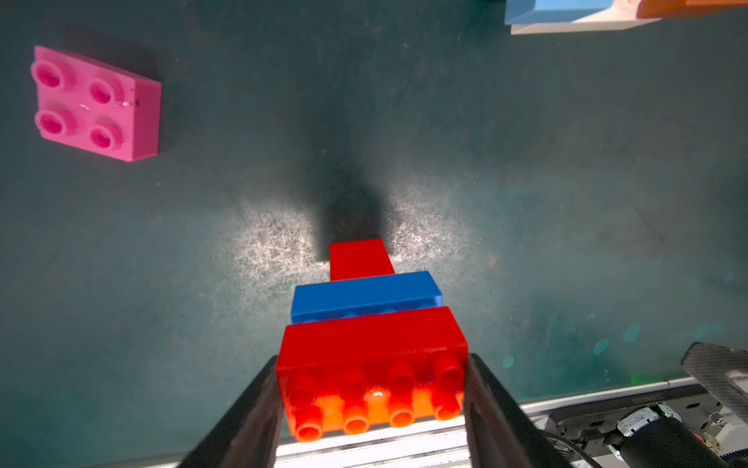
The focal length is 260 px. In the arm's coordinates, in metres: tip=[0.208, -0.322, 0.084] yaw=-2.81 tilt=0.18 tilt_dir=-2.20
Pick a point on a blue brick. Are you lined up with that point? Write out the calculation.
Blue brick: pixel (409, 291)
Spot straight below the gripper: (371, 376)
Error right in the image ~ 0.018 m
Error up in the image ~ 0.024 m
Image right, in the arm's axes = (cos(yaw), sin(yaw)) = (cos(-2.81), sin(-2.81)) = (-0.946, -0.326)
Image up, in the arm's axes = (-sin(yaw), cos(yaw)) = (0.326, -0.946)
Move = error right * image right + error up * image up = 0.018 * (-0.946, -0.326) + 0.024 * (0.326, -0.946) = (-0.009, -0.029) m
Target = tip + move = (0.208, -0.322) + (-0.009, -0.029) = (0.199, -0.351) m
Distance to move = sqrt((-0.009)**2 + (-0.029)**2) = 0.030 m
Lined up (within 0.02 m)? 0.030 >= 0.02, so no
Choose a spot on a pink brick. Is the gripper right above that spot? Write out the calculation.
Pink brick: pixel (99, 104)
Spot straight below the gripper: (371, 376)
Error right in the image ~ -0.099 m
Error up in the image ~ 0.088 m
Image right, in the arm's axes = (cos(yaw), sin(yaw)) = (cos(-2.81), sin(-2.81)) = (-0.946, -0.326)
Image up, in the arm's axes = (-sin(yaw), cos(yaw)) = (0.326, -0.946)
Move = error right * image right + error up * image up = -0.099 * (-0.946, -0.326) + 0.088 * (0.326, -0.946) = (0.122, -0.051) m
Target = tip + move = (0.208, -0.322) + (0.122, -0.051) = (0.330, -0.373) m
Distance to move = sqrt(0.122**2 + (-0.051)**2) = 0.132 m
Lined up (within 0.02 m)? 0.132 >= 0.02, so no
